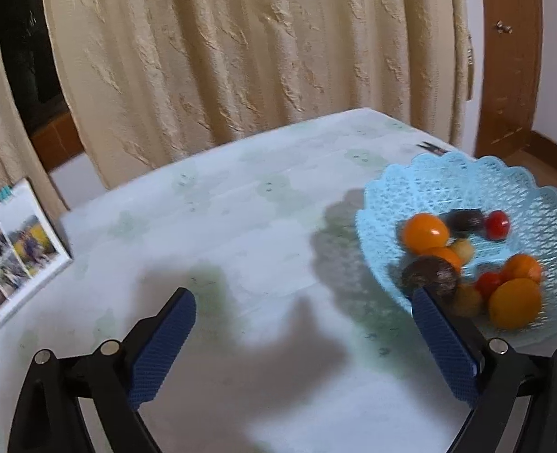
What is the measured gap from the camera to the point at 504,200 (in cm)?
21.6

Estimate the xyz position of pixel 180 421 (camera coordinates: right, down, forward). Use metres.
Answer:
(-0.076, 0.145, 0.159)

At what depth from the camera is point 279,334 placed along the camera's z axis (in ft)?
0.673

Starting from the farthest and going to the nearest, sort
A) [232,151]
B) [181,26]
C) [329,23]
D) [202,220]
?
[329,23]
[181,26]
[232,151]
[202,220]

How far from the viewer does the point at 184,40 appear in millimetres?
522

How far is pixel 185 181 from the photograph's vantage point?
0.412m

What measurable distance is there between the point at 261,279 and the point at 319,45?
0.683m

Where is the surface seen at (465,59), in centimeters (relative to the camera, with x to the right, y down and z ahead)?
(61.5, -55.7, 63.8)

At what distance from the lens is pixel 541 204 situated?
0.585ft

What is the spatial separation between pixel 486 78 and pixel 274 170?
138.6 centimetres

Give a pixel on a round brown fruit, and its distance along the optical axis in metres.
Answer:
[430,276], 0.155 metres

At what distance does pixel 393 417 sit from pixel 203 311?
0.580ft

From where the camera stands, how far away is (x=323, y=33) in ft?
2.023

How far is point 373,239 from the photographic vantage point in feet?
0.684

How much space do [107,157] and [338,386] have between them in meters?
0.655

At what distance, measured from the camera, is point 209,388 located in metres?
0.179

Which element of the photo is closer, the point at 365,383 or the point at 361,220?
the point at 365,383

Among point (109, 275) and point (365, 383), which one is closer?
point (365, 383)
